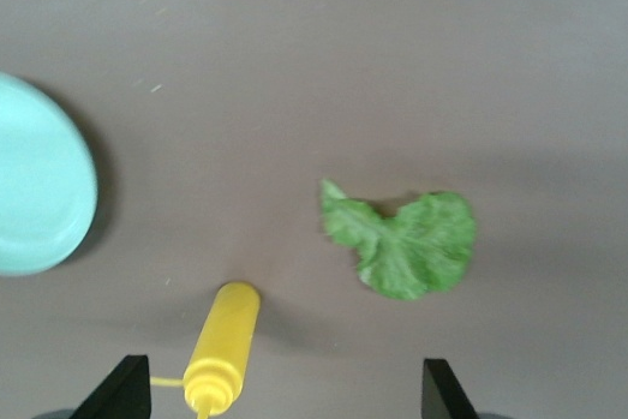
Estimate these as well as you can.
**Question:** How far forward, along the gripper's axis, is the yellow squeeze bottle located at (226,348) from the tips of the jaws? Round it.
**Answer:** Still 22 centimetres.

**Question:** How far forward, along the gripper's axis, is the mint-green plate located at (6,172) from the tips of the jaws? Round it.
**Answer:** Still 31 centimetres.

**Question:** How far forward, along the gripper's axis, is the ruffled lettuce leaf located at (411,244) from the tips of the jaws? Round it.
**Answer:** Still 30 centimetres.

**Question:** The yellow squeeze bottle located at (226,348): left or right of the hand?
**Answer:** Left, no doubt.

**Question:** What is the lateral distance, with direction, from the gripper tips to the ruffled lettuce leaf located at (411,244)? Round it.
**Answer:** About 10 centimetres to the right.

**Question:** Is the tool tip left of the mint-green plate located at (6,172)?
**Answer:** no

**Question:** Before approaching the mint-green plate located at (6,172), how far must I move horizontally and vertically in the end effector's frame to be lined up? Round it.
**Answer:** To line the gripper up with the mint-green plate located at (6,172) in its own frame, it should move 30 centimetres to the left and 5 centimetres up.

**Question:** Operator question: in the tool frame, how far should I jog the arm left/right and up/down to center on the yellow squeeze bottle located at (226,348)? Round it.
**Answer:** Shift 7 centimetres to the left and 9 centimetres down.

